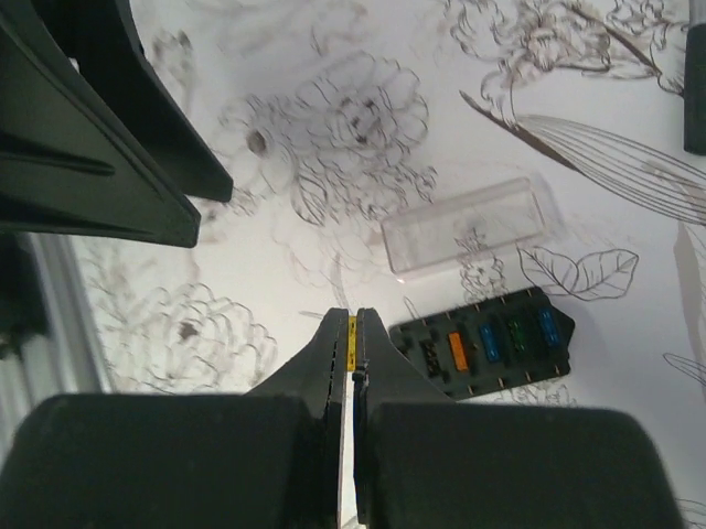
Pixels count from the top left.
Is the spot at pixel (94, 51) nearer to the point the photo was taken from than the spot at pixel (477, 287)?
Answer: yes
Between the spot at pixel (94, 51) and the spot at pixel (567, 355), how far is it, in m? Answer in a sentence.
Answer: A string stretched from the spot at pixel (567, 355) to the spot at pixel (94, 51) would measure 0.269 m.
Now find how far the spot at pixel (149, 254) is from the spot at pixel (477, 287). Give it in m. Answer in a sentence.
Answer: The spot at pixel (477, 287) and the spot at pixel (149, 254) are 0.253 m apart.
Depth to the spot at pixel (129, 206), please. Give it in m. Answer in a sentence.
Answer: The spot at pixel (129, 206) appears at a camera distance of 0.148 m.
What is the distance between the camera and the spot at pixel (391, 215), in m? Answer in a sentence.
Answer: Relative to the camera, the spot at pixel (391, 215) sits at a depth of 0.295 m.
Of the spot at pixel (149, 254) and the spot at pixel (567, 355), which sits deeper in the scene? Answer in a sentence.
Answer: Of the pair the spot at pixel (149, 254) and the spot at pixel (567, 355), the one farther out is the spot at pixel (149, 254).
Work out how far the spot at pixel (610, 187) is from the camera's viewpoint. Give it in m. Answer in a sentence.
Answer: The depth of the spot at pixel (610, 187) is 0.260 m.
